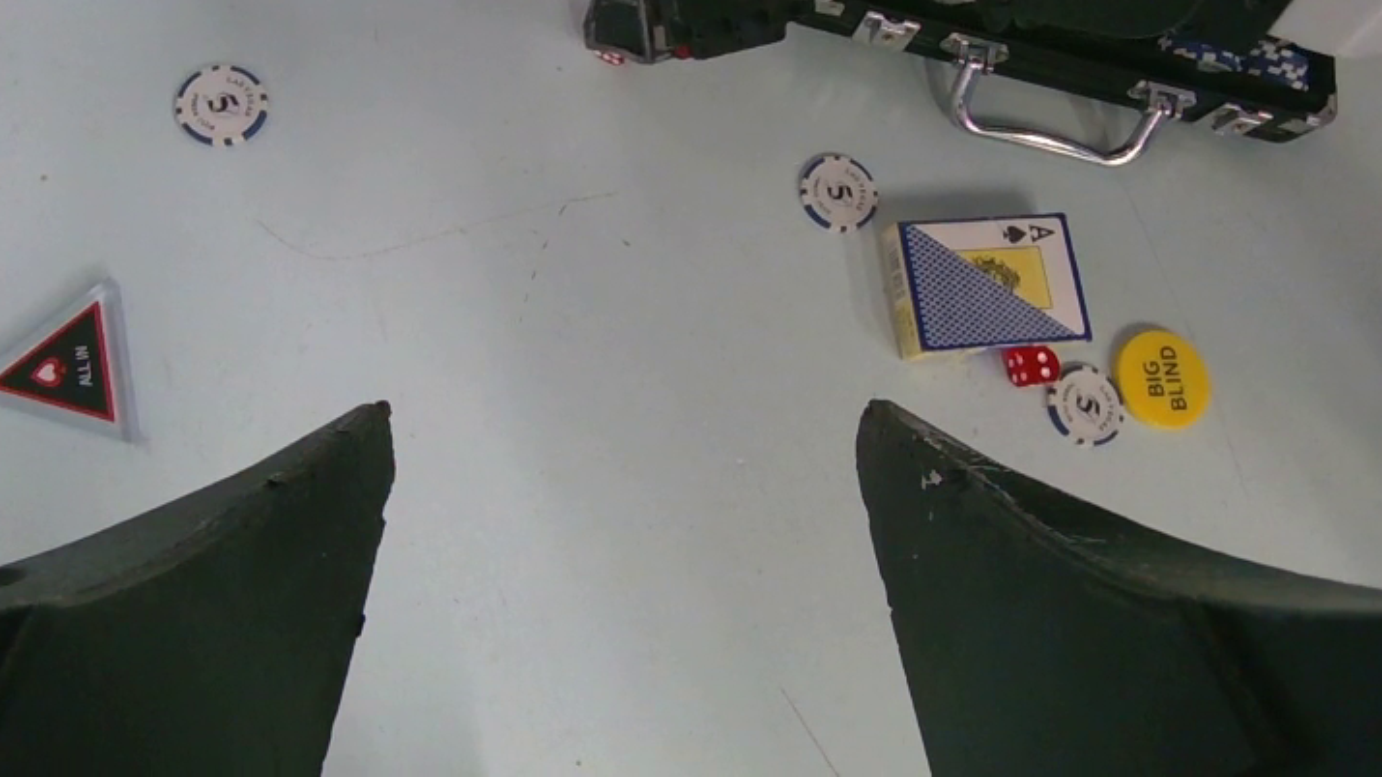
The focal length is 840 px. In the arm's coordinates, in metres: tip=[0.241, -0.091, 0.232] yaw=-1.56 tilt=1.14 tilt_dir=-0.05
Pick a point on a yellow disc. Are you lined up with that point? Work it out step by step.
Yellow disc: pixel (1162, 379)
Going straight down, the gripper lands at: (561, 491)
Error right in the image: about 0.301 m
Error up in the image: about 0.055 m
Image right, in the arm's axes = (cos(yaw), sin(yaw)) = (cos(-1.56), sin(-1.56)) = (0.011, -1.000)
Image up, in the arm's axes = (-sin(yaw), cos(yaw)) = (1.000, 0.011)
Move = error right * image right + error up * image up = 0.301 * (0.011, -1.000) + 0.055 * (1.000, 0.011) = (0.058, -0.300) m
Goal = tip + move = (0.241, -0.091) + (0.058, -0.300) = (0.299, -0.391) m
Length of the move = sqrt(0.058^2 + (-0.300)^2) = 0.306 m
Lined up (within 0.02 m)? 0.306 >= 0.02, so no
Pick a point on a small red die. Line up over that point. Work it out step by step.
Small red die: pixel (1031, 362)
Going straight down, the gripper lands at: (561, 491)
Error right in the image: about 0.228 m
Error up in the image: about 0.062 m
Image right, in the arm's axes = (cos(yaw), sin(yaw)) = (cos(-1.56), sin(-1.56)) = (0.011, -1.000)
Image up, in the arm's axes = (-sin(yaw), cos(yaw)) = (1.000, 0.011)
Move = error right * image right + error up * image up = 0.228 * (0.011, -1.000) + 0.062 * (1.000, 0.011) = (0.065, -0.227) m
Goal = tip + move = (0.241, -0.091) + (0.065, -0.227) = (0.306, -0.318) m
Length of the move = sqrt(0.065^2 + (-0.227)^2) = 0.236 m
Lined up to begin with (within 0.02 m)? 0.236 >= 0.02, so no
